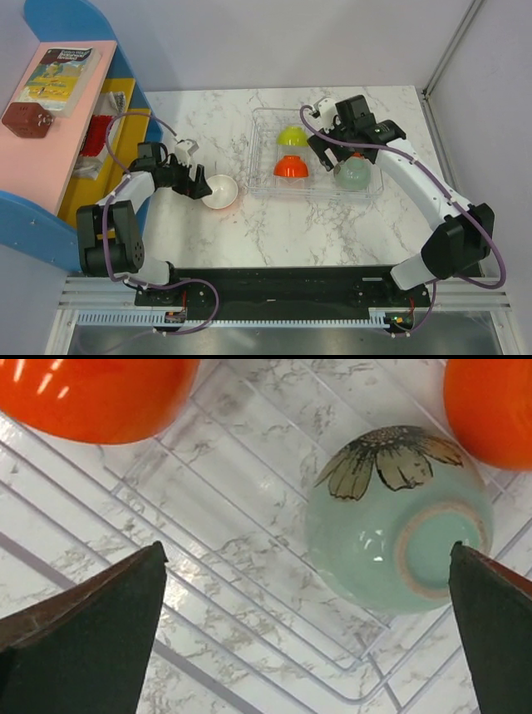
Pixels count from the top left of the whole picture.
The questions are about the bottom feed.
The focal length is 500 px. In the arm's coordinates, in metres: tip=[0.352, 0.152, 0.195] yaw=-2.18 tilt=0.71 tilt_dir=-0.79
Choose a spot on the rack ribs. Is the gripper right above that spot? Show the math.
Rack ribs: at (276, 413)
Spot straight below the gripper: (265, 477)
Error right in the picture ≈ 0.009 m
Error up in the picture ≈ 0.040 m
Picture right, in the arm's axes = (cos(yaw), sin(yaw)) = (cos(-2.18), sin(-2.18)) = (-0.572, -0.820)
Picture up, in the arm's axes = (-sin(yaw), cos(yaw)) = (0.820, -0.572)
Move = error right × picture right + error up × picture up = 0.009 × (-0.572, -0.820) + 0.040 × (0.820, -0.572) = (0.028, -0.030) m
Goal = tip + move = (0.352, 0.152) + (0.028, -0.030) = (0.380, 0.122) m
Distance to move = √(0.028² + (-0.030)²) = 0.041 m
Lined up (within 0.02 m)? 0.041 ≥ 0.02, so no
